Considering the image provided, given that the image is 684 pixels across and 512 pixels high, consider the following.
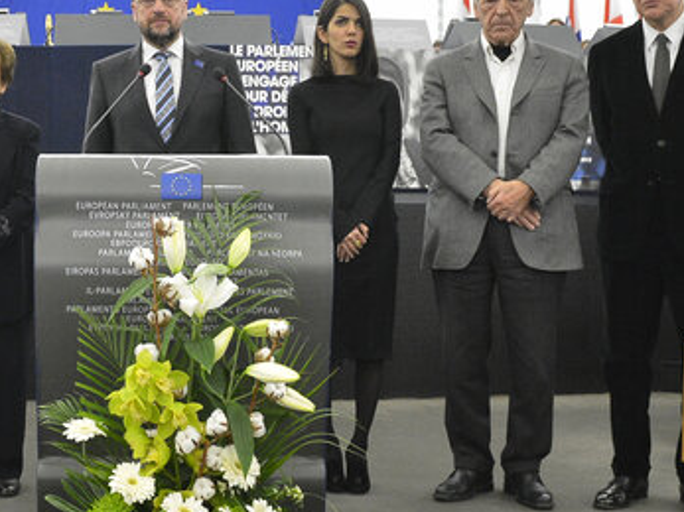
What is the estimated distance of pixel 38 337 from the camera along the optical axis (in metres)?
2.83

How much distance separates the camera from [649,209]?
381 cm

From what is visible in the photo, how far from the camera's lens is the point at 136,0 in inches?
148

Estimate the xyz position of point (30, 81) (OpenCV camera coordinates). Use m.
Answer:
(-1.47, -0.83, 5.78)

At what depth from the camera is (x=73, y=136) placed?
581 cm

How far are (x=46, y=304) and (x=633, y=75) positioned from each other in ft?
6.43

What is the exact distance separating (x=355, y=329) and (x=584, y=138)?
0.91 m

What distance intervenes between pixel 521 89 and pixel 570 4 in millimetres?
11345

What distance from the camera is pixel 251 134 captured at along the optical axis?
3.84m

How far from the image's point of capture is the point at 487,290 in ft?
12.9

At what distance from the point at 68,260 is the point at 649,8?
1961mm

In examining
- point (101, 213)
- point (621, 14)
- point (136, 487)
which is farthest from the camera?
point (621, 14)

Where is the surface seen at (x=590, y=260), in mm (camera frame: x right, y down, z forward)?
(1120, 21, 5838)

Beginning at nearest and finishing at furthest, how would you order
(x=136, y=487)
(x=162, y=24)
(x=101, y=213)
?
(x=136, y=487) → (x=101, y=213) → (x=162, y=24)

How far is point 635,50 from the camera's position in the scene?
384cm

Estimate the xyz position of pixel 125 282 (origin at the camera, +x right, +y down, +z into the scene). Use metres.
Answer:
(-0.49, 0.06, 2.81)

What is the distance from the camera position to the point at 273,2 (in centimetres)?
1180

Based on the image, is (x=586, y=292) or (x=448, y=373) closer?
(x=448, y=373)

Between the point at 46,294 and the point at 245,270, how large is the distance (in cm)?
46

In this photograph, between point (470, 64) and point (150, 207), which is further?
point (470, 64)

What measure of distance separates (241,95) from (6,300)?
3.15 feet

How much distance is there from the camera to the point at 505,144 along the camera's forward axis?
390 centimetres

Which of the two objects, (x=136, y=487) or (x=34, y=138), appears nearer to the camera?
(x=136, y=487)
